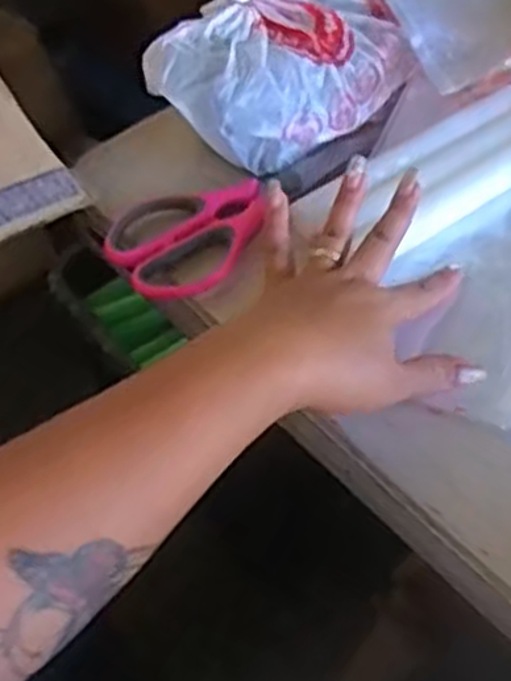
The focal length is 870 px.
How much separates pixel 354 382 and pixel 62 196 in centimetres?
22.1

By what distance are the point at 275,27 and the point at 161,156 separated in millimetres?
114

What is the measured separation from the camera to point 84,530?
0.37m

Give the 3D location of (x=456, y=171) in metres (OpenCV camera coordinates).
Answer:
(0.130, -0.108, 0.553)

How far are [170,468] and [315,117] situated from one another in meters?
0.27

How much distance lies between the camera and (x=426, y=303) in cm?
48.0

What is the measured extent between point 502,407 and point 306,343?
0.378 feet

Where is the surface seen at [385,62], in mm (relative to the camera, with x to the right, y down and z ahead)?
(88, -182, 578)

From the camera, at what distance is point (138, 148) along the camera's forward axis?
612 millimetres

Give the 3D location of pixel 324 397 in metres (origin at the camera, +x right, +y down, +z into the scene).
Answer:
(0.035, 0.028, 0.423)

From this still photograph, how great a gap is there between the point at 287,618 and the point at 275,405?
0.77 metres

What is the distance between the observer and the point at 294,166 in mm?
580

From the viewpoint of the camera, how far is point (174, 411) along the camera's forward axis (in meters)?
0.40

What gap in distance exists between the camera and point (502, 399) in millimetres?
451

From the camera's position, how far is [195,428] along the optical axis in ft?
1.30

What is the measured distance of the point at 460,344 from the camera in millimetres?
474

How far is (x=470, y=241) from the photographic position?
528 millimetres

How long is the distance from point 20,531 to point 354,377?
0.17m
